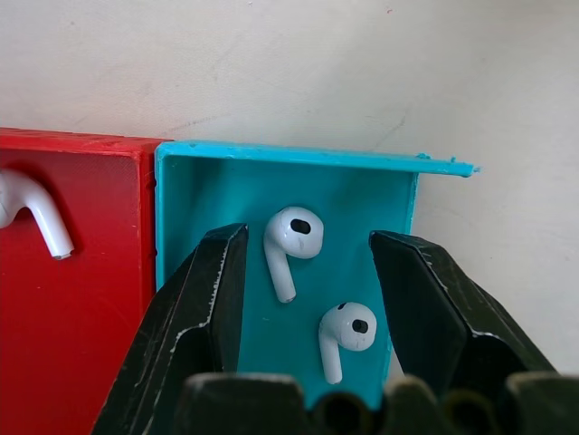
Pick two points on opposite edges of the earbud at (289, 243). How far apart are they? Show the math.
Real span ≈ 2.3 cm
Edges: (271, 278), (308, 210)
Span in pixels = sqrt((308 - 271)^2 + (278 - 210)^2) = 77 px
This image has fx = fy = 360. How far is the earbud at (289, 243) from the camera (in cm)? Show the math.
Depth = focal length * real span / span in pixels = 360 * 2.3 / 77 = 10.8 cm
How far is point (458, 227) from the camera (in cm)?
11.4
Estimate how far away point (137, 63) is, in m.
0.100
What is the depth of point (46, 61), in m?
0.097
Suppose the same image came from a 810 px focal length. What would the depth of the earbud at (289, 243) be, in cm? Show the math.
Depth = focal length * real span / span in pixels = 810 * 2.3 / 77 = 24.2 cm
